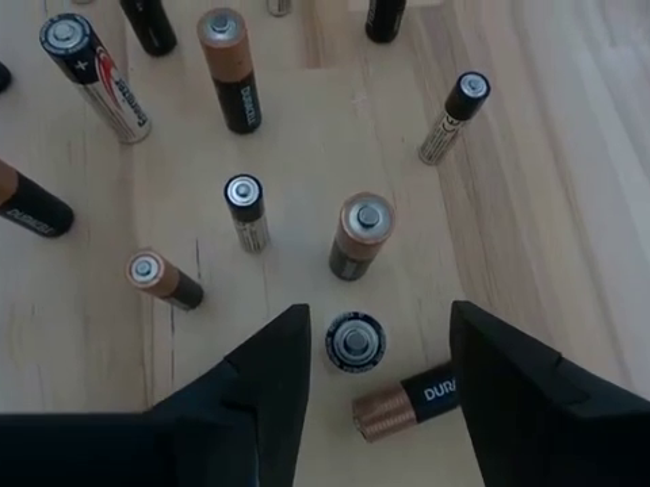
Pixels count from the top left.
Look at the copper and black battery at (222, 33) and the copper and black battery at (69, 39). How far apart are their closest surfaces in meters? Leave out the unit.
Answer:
0.03
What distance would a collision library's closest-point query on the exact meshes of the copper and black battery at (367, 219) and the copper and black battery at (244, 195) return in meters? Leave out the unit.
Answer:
0.02
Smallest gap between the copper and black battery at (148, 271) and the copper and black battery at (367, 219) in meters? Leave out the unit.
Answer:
0.04
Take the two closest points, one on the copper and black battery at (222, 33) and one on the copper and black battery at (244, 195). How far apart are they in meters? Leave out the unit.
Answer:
0.04
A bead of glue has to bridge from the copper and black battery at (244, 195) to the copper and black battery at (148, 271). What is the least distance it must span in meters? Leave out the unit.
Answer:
0.02
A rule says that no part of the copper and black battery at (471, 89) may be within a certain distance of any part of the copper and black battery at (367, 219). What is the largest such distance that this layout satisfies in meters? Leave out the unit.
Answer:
0.04
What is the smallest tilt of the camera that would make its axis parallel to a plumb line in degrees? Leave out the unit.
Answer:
16
